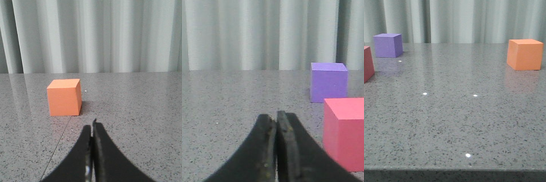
Find the depth of the red-pink cube @ (359,133). I need it in millimetres. Reply in plain English. The depth is 291 millimeters.
Depth estimate for the spot at pixel (197,137), please. I need it in millimetres. Reply in plain English. 378 millimeters from the camera.
What's the camera's distance to the spot at pixel (218,49)? I need it in millimetres. Reply in plain English. Approximately 734 millimeters.
Tell me how far into the scene the purple cube @ (328,81) sits, measured from the camera. I need it in millimetres. Reply in plain English. It's roughly 480 millimeters from the lens.
Depth ordering question: the spot at pixel (205,25) in front of the spot at pixel (258,144) relative to the camera? no
Given 2000 millimeters, is the spot at pixel (289,49) nearer the camera than that? yes
How far off is the spot at pixel (334,47) from whoever took this picture? I need it in millimetres. Reply in plain English. The camera is 707 millimeters from the spot at pixel (334,47).
